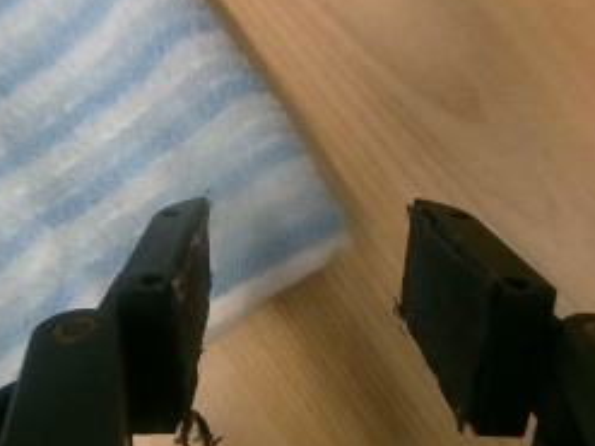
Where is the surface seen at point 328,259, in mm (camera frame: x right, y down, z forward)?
(8, 10, 147)

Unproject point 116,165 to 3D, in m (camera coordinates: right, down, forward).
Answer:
(-0.051, -0.016, 0.143)

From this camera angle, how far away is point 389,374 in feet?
0.487

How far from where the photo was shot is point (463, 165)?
5.86 inches

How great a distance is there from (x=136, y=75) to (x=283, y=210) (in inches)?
2.18

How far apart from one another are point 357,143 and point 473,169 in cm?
3.3

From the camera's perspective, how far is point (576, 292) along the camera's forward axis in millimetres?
151

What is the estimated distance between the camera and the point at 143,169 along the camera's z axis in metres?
0.144

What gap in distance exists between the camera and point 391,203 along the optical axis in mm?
148

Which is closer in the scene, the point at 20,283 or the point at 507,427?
the point at 507,427

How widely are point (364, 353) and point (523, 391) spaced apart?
0.240 feet

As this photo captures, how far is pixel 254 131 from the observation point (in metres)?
0.144

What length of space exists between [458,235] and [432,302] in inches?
0.51

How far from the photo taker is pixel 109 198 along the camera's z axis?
0.143 m

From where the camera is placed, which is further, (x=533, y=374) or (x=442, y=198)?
(x=442, y=198)

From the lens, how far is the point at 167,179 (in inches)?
5.67

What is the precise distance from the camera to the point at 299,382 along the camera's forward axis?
14.7 cm

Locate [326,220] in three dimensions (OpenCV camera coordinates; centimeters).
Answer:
(0.8, -0.1, 14.6)

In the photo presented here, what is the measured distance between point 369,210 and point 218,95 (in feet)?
0.173

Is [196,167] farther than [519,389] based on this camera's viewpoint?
Yes
